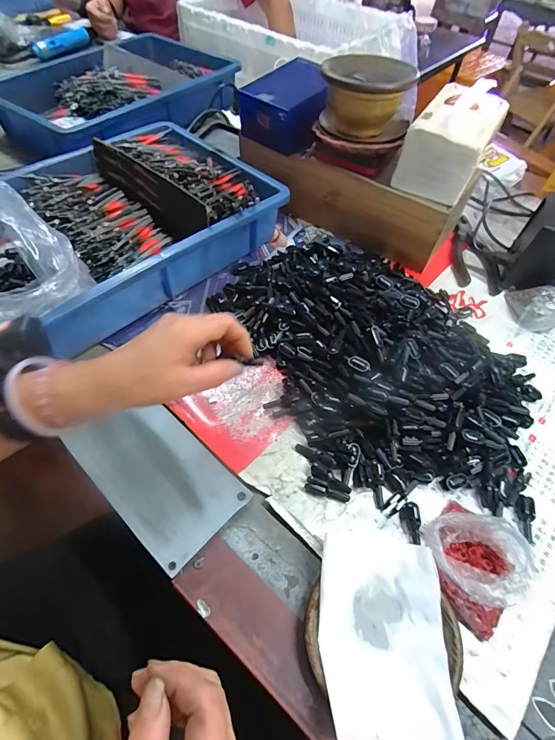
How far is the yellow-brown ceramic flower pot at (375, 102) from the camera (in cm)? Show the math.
Edges: (321, 74), (419, 74)
Actual size ≈ 12.4 cm
Apparent size = 419 - 321 = 98 px
Focal length ≈ 370 px
Depth = focal length × actual size / apparent size = 370 × 12.4 / 98 = 46.8 cm
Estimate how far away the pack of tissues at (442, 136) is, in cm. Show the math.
Edges: (482, 79), (414, 196)
Actual size ≈ 16.7 cm
Apparent size = √((482 - 414)² + (196 - 79)²) = 135 px
Depth = focal length × actual size / apparent size = 370 × 16.7 / 135 = 45.8 cm
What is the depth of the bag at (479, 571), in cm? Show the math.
Edges: (435, 518), (517, 601)
Actual size ≈ 9.7 cm
Apparent size = √((517 - 435)² + (601 - 518)²) = 117 px
Depth = focal length × actual size / apparent size = 370 × 9.7 / 117 = 30.7 cm
